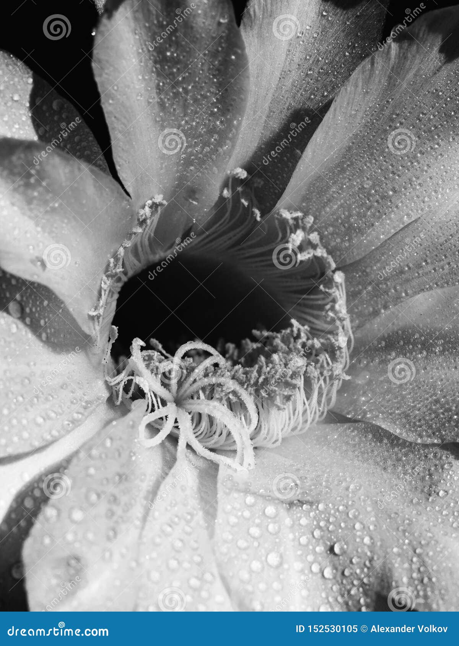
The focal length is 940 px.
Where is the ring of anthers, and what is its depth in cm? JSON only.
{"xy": [248, 370], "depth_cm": 11.6}
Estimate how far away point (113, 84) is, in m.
0.094
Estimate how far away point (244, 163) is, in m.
0.107
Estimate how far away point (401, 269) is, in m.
0.112
